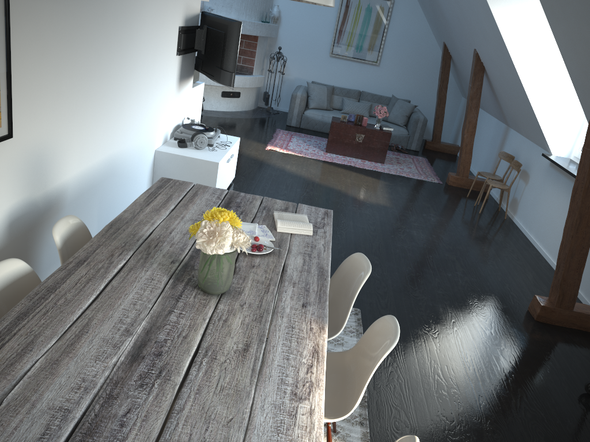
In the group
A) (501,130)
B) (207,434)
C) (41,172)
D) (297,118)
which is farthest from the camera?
(297,118)

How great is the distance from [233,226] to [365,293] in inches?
86.2

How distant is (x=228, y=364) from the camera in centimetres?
174

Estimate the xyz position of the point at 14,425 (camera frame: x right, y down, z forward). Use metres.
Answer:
(-0.75, 0.54, 1.36)

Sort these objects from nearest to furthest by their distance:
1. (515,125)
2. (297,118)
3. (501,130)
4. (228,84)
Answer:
1. (228,84)
2. (515,125)
3. (501,130)
4. (297,118)

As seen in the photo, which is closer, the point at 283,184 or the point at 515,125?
the point at 283,184

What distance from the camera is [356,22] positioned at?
9.56 metres

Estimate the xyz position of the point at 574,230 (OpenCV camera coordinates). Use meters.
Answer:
(2.07, 0.07, 3.78)

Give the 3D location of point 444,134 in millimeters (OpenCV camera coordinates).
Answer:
(2991, -1734, 10220)

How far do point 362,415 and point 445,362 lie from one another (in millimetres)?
867

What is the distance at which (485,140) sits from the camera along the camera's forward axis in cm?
806

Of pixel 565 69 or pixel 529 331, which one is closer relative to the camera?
pixel 529 331

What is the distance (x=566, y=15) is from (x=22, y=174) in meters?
3.60

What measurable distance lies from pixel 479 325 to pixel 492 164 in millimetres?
4309

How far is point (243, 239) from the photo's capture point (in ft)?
6.69

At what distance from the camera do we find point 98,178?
3.58 meters

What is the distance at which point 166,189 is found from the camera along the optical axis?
10.2ft

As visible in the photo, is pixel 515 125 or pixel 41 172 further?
pixel 515 125

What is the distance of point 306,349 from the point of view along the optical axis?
1.89 m

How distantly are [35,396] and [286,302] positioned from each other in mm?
1012

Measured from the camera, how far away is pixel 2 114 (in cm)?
232

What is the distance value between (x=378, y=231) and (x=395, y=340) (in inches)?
129

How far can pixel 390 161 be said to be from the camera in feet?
26.4
